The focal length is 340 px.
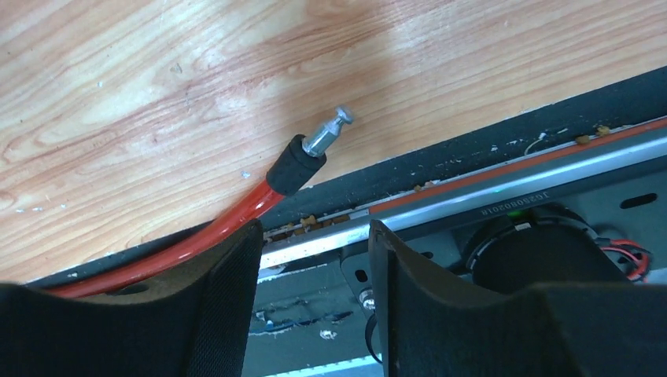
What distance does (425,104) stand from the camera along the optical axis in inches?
6.02

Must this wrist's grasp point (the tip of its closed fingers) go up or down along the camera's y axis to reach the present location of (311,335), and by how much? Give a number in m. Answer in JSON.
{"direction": "down", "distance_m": 0.087}

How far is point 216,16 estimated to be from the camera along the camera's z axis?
0.137 metres

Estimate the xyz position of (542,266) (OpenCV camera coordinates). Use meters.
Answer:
(0.094, 0.036, 0.149)

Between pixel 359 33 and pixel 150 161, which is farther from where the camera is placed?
pixel 150 161

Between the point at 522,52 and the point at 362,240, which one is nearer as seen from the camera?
the point at 522,52

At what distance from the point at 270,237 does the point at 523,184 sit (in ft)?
0.488

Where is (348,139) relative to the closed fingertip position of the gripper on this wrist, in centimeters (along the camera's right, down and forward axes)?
(1.4, -4.2, 1.4)

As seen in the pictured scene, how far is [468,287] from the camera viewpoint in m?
0.078

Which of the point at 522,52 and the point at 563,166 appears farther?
the point at 563,166

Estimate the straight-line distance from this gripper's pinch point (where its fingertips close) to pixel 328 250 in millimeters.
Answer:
60

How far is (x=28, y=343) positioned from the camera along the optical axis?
0.037 meters

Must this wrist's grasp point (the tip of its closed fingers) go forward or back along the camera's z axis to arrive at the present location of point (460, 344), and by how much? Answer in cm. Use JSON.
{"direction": "back", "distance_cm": 9.7}

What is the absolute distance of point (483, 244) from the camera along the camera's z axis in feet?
0.579

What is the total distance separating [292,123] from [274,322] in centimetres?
14.8

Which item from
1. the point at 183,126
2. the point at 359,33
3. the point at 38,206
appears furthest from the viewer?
the point at 38,206

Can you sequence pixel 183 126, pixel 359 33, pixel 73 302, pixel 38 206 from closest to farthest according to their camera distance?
pixel 73 302, pixel 359 33, pixel 183 126, pixel 38 206

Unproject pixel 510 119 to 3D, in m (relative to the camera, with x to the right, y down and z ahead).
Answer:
(0.092, -0.034, 0.172)

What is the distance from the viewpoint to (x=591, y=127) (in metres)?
0.176

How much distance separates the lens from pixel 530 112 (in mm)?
169

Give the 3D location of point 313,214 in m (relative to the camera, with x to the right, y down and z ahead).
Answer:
(-0.011, 0.017, 0.211)

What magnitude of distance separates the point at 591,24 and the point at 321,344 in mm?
239

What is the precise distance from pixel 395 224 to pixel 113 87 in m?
0.158

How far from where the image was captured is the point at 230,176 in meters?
0.176

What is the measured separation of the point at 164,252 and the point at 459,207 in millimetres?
178

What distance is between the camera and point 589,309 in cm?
3.3

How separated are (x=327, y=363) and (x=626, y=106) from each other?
0.248 meters
